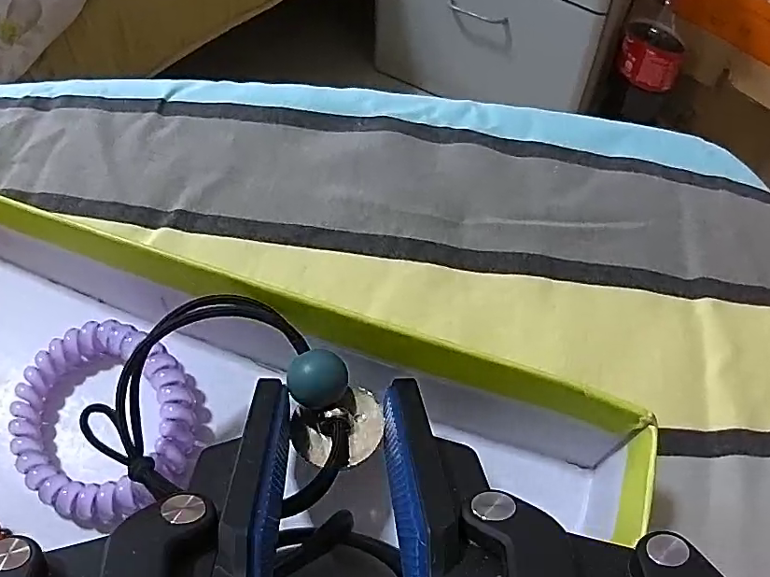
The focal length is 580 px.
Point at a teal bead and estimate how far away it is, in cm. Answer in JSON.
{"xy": [316, 375], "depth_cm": 11.7}
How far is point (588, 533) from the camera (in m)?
0.11
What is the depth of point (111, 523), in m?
0.12
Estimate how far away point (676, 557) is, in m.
0.06
